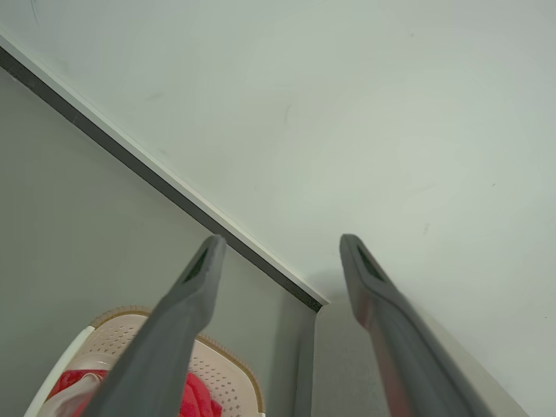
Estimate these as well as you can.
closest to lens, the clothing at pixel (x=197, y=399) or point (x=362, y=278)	point (x=362, y=278)
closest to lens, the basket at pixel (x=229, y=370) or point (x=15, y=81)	the basket at pixel (x=229, y=370)
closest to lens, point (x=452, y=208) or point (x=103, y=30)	point (x=103, y=30)
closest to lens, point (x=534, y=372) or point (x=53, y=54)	point (x=53, y=54)
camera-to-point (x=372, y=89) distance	53.6 cm
